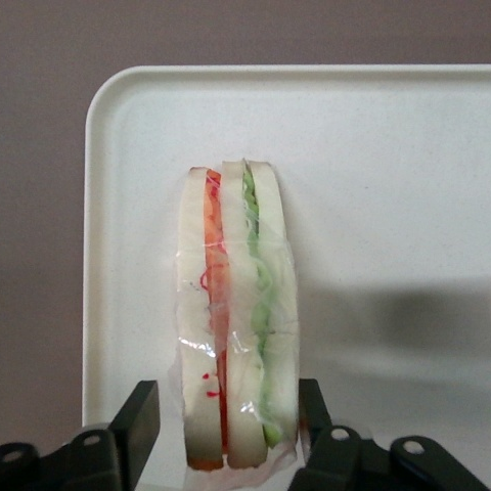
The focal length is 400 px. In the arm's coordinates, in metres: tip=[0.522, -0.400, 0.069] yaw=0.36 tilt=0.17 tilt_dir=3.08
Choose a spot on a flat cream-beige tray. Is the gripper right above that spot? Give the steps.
Flat cream-beige tray: at (413, 184)
Where the gripper would land: (224, 378)
Gap right in the picture ~ 0.088 m
Gap up in the picture ~ 0.081 m
Picture right, in the arm's axes = (cos(yaw), sin(yaw)) = (cos(0.36), sin(0.36)) = (0.936, 0.352)
Picture up, in the arm's axes = (-sin(yaw), cos(yaw)) = (-0.352, 0.936)
Move = gap right * picture right + gap up * picture up = 0.088 * (0.936, 0.352) + 0.081 * (-0.352, 0.936) = (0.054, 0.107) m
Goal = tip + move = (0.522, -0.400) + (0.054, 0.107) = (0.576, -0.293) m
Length of the move = sqrt(0.054**2 + 0.107**2) = 0.120 m
Lined up (within 0.02 m)? 0.120 >= 0.02, so no
